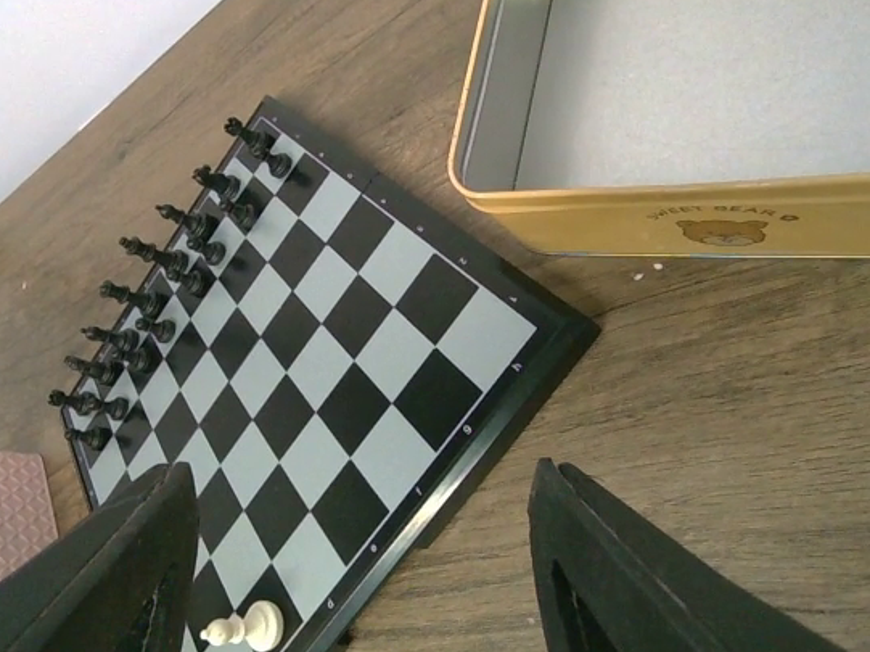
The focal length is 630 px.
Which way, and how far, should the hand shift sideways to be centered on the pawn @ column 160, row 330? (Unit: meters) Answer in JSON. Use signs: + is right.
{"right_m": -0.129}

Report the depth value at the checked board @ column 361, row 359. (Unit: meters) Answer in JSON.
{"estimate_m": 0.294}

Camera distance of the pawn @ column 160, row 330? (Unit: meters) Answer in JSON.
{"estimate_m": 0.404}

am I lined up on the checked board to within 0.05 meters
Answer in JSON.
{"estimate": false}

